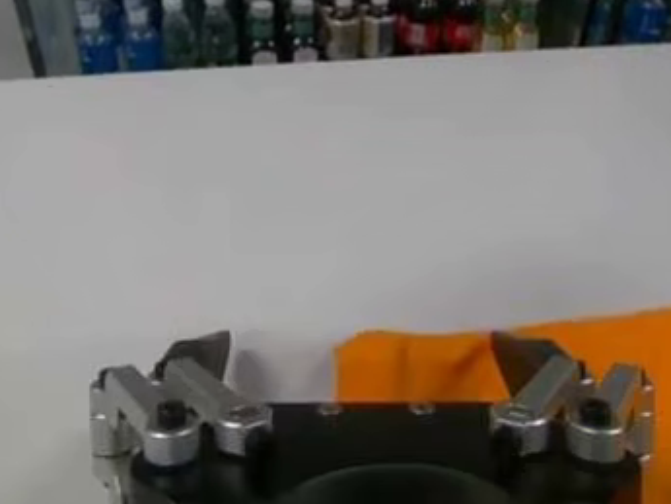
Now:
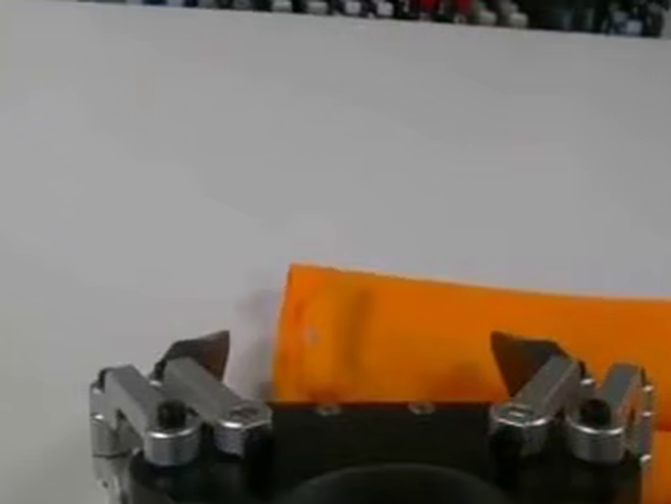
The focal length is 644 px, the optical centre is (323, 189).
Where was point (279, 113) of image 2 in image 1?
[338, 260]
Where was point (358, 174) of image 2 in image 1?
hidden
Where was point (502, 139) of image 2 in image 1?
out of view
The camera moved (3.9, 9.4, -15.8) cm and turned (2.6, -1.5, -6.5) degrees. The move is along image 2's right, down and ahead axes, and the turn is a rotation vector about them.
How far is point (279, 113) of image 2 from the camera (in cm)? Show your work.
Same point in image 1: (338, 260)
Lens distortion: small
Corrected for the turn = (338, 260) rotated by (-2.6, 1.5, 6.5) degrees = (345, 292)
Parallax in y = 292 - 113 = 179 px
Pixels from centre = 292 - 189 = 103 px
Depth = (focal length × move down - pixels from centre × move ahead) / parallax = (644 × 9.4 - 103 × (-15.8)) / 179 = (6053.6 - (-1627.4)) / 179 = 7681 / 179 = 42.9 cm
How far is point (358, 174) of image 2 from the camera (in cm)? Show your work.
Same point in image 1: hidden, so can't triangulate
Depth ≈ 37.8 cm
